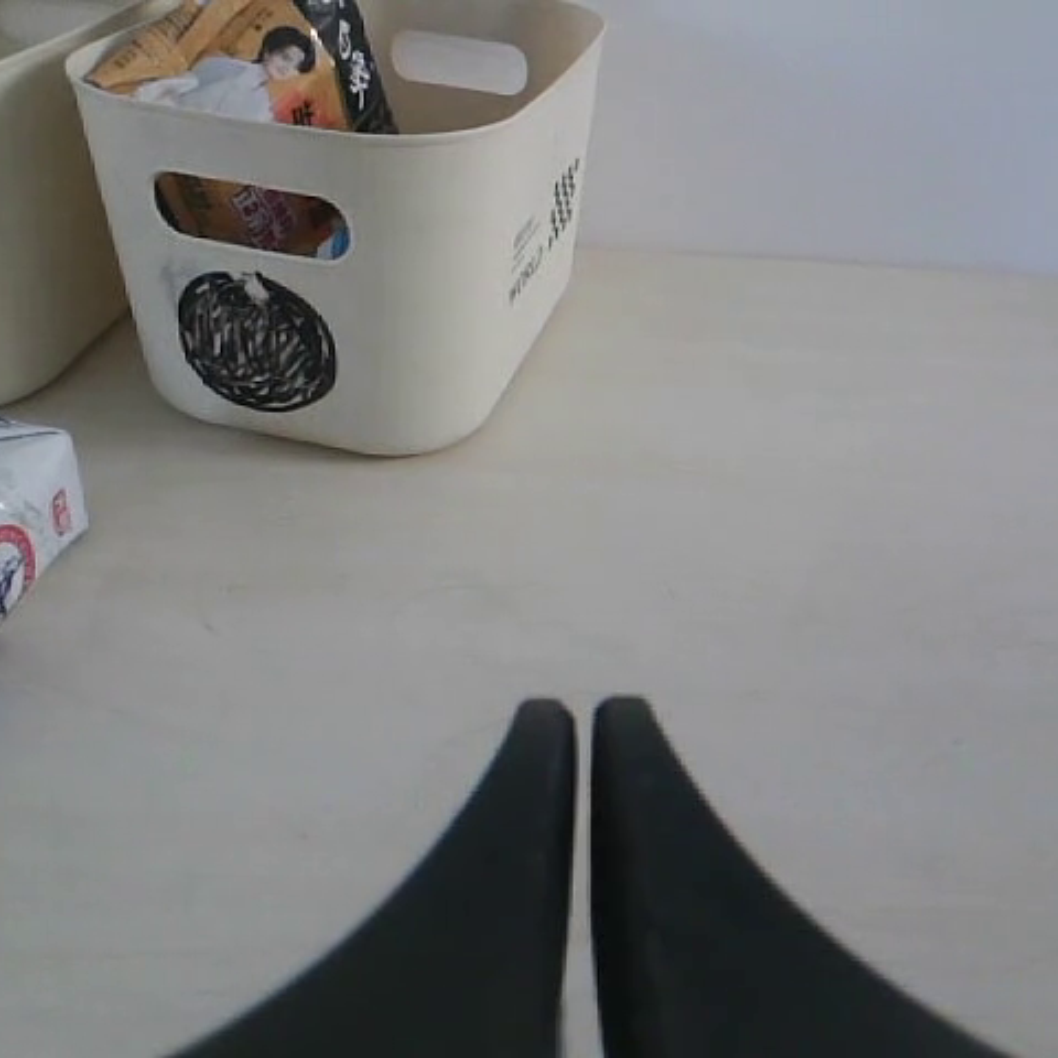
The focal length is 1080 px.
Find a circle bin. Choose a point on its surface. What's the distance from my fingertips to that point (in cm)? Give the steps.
Where the fingertips would meet: pixel (595, 772), depth ≈ 12.0 cm
Circle bin: pixel (415, 329), depth ≈ 42.2 cm
Ahead = object depth - fingertip depth = 42.2 - 12.0 = 30.2 cm
Right of the fingertips ≈ -7.1 cm
Down from the fingertips ≈ -9.2 cm
Total distance = sqrt(ahead^2 + right^2 + down^2) = sqrt(30.2^2 + (-7.1)^2 + (-9.2)^2) = 32.4 cm
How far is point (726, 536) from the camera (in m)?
0.438
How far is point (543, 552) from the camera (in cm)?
42.2
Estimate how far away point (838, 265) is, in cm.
67.0
